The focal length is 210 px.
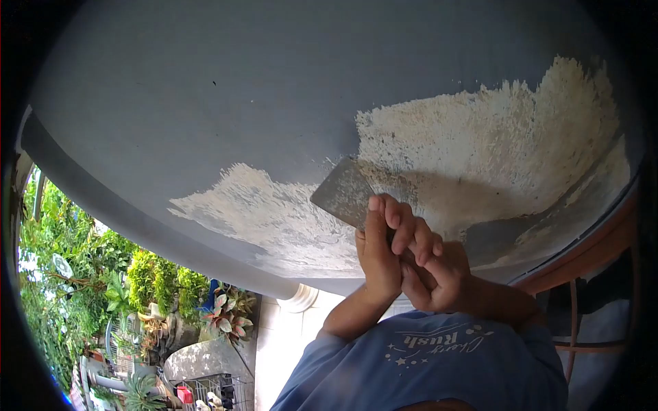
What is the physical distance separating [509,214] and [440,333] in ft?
0.751

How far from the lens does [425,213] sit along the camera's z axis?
0.295 m

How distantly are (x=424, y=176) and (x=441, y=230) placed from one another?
16.4cm

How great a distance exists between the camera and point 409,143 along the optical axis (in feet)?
0.596

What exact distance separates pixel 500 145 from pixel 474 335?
0.233m

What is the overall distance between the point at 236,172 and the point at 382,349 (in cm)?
30.0

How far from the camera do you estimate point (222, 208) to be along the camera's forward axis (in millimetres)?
332

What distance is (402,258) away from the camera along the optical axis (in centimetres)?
19.9

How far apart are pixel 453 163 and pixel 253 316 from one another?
7.409 feet

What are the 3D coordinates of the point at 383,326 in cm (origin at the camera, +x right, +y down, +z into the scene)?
(8.4, 18.5, 29.6)

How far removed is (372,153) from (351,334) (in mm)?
279

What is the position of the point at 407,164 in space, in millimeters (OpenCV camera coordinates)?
(81, -50, 209)

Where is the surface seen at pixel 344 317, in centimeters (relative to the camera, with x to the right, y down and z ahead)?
(2.1, 16.9, 30.8)

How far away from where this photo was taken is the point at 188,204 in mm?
329

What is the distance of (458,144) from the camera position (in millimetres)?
171

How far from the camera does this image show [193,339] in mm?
2302

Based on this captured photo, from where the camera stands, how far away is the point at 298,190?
268 mm

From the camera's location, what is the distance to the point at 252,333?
1.748 meters
